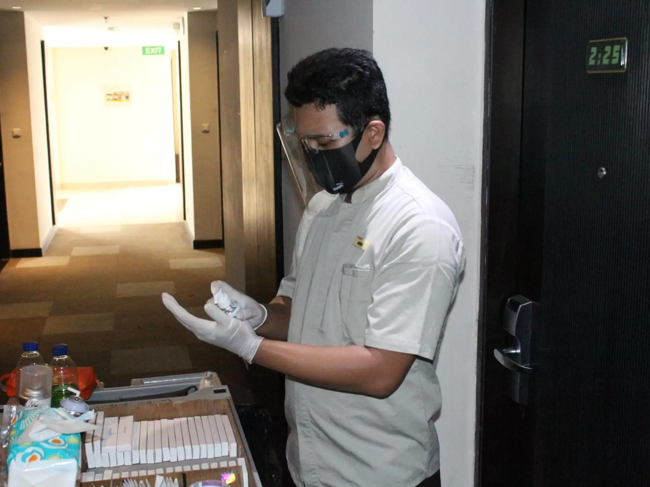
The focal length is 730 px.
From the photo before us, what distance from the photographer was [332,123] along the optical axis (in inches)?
55.8

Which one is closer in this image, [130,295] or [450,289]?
[450,289]

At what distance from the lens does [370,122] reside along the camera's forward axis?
142cm

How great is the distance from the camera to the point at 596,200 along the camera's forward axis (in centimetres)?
129

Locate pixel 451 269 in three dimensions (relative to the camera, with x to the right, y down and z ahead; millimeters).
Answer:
(234, 47, 1343)

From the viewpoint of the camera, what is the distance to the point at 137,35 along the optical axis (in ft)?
36.5

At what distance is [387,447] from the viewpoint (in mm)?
1450

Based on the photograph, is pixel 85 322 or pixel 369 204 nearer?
pixel 369 204

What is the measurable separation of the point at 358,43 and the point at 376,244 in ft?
2.32

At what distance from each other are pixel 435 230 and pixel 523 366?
474 millimetres

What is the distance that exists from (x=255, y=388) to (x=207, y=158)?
15.5 ft

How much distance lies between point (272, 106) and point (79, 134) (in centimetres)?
1237

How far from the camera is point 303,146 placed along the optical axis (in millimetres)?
1513

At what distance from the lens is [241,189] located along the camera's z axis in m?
4.44

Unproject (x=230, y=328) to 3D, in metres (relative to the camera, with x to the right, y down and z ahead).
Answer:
(-0.18, 0.16, 1.40)

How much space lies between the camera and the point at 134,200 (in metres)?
12.3

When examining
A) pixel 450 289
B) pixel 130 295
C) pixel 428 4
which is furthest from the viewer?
pixel 130 295

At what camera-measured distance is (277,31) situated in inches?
116

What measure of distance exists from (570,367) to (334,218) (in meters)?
0.56

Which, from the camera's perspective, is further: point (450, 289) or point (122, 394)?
point (122, 394)

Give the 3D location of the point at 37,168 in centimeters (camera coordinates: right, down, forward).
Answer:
(-320, -84, 815)

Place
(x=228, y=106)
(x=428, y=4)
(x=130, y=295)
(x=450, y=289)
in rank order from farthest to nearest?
(x=130, y=295) → (x=228, y=106) → (x=428, y=4) → (x=450, y=289)

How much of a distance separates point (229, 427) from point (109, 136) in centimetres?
1369
